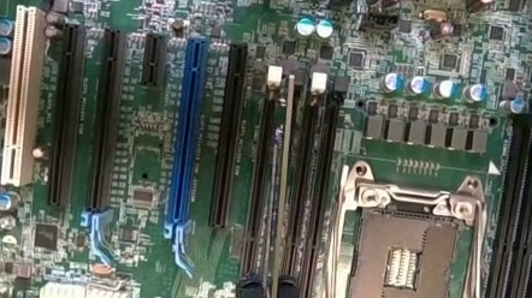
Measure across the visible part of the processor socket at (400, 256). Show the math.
True span: about 7.8 cm
Edge pixels: (328, 247), (480, 267)
Span in pixels = sqrt((480 - 328)^2 + (267 - 247)^2) = 153 px
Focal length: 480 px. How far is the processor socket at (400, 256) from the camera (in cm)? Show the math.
Depth = focal length * true span / span in pixels = 480 * 7.8 / 153 = 24.5 cm
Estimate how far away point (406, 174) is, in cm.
23.7
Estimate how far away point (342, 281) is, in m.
0.240
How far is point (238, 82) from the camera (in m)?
0.228
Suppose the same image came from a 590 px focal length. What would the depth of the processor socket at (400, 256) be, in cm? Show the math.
Depth = focal length * true span / span in pixels = 590 * 7.8 / 153 = 30.1 cm
